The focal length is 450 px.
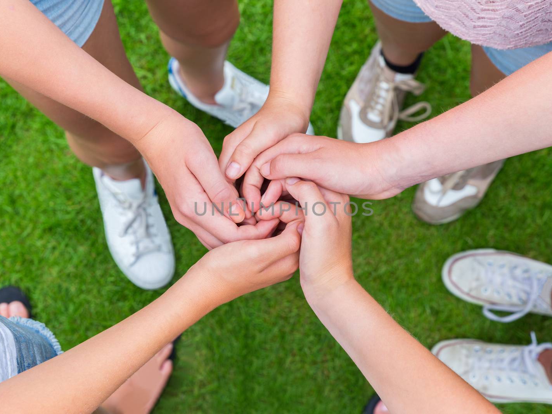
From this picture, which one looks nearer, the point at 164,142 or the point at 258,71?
the point at 164,142

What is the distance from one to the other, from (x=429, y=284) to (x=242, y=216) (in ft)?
4.31

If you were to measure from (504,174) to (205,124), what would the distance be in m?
1.63

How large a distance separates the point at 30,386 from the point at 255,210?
2.50ft

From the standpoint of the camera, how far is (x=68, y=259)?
2.28 meters

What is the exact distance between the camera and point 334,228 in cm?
132

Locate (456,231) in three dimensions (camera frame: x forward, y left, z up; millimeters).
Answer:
(2340, -951, -129)

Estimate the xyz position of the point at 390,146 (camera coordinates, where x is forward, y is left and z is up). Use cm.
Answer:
(127, -33, 17)

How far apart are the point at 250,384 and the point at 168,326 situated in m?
1.11

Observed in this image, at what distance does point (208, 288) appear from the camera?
1278mm

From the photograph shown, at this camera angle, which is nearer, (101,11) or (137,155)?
(101,11)

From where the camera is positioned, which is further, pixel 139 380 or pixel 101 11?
pixel 139 380

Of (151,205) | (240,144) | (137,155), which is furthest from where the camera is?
(151,205)

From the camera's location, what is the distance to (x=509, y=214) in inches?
92.9

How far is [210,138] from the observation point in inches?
94.9

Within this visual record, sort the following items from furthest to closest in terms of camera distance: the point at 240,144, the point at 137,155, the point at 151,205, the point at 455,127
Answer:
the point at 151,205, the point at 137,155, the point at 240,144, the point at 455,127

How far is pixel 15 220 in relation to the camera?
232 centimetres

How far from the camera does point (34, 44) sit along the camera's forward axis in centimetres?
109

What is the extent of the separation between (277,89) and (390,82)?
99 centimetres

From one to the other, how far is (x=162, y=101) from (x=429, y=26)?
1400mm

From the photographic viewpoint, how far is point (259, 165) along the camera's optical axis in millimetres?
1439

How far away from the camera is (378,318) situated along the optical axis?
3.99 feet

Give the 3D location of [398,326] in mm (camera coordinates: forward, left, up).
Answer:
(1206, -331, -324)
